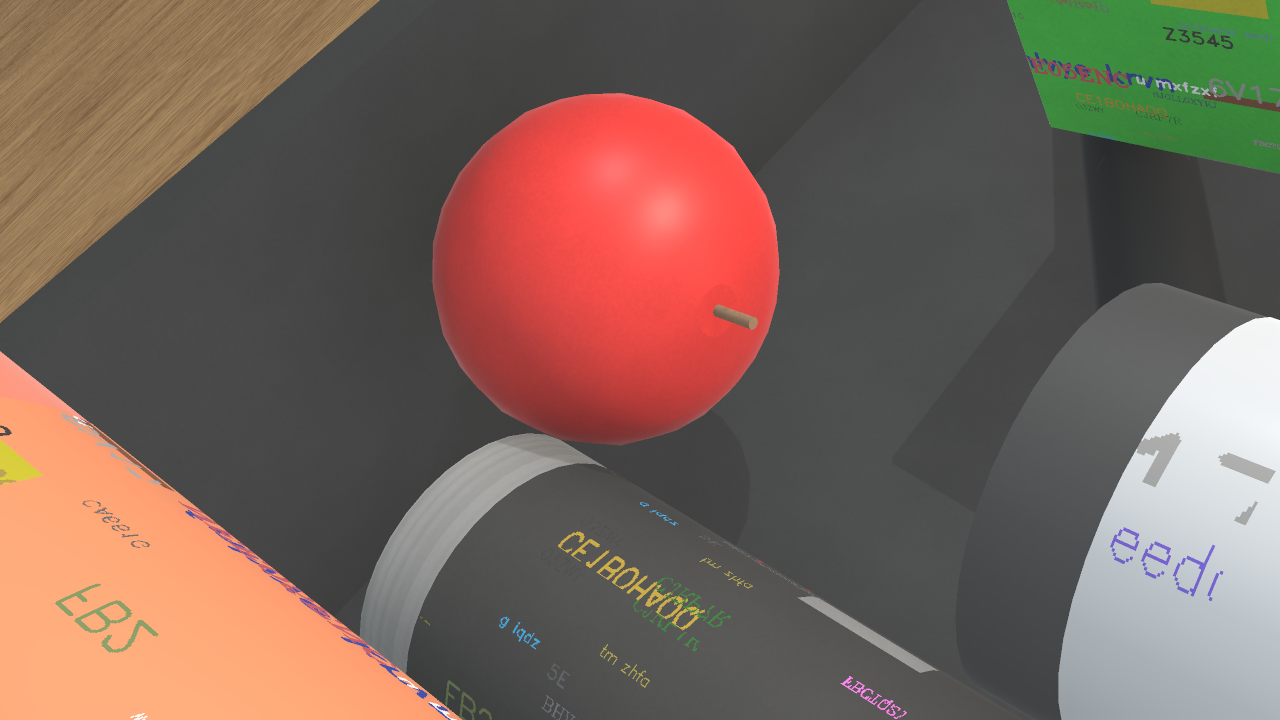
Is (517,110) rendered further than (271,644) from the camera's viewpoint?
Yes

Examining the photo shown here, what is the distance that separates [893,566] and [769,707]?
0.09 metres

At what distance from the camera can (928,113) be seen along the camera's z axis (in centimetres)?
40.6

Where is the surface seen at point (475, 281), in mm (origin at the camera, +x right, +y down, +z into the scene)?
(-33, -16, 280)

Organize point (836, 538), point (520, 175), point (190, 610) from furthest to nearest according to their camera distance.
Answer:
point (836, 538), point (520, 175), point (190, 610)

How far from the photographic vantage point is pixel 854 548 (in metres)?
0.32

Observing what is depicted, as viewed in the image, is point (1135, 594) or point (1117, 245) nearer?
point (1135, 594)

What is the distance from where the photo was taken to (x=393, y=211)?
1.021 feet

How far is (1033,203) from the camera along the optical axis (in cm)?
37.4

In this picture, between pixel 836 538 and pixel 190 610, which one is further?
pixel 836 538

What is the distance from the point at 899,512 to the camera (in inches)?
12.82

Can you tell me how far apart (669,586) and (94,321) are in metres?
0.12

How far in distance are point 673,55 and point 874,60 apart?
9.2 cm

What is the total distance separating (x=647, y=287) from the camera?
0.27m

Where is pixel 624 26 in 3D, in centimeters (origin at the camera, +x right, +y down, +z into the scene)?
(-0.4, -8.1, 34.3)

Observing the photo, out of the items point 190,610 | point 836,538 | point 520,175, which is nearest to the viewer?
point 190,610

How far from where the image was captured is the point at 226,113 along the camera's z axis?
5.453ft

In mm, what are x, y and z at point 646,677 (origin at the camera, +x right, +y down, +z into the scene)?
(1, 55, 242)

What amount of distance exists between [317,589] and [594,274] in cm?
12.3

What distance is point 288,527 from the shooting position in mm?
326

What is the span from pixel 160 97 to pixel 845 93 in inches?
58.02

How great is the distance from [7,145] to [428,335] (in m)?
1.61

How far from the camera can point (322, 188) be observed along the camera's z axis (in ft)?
0.96
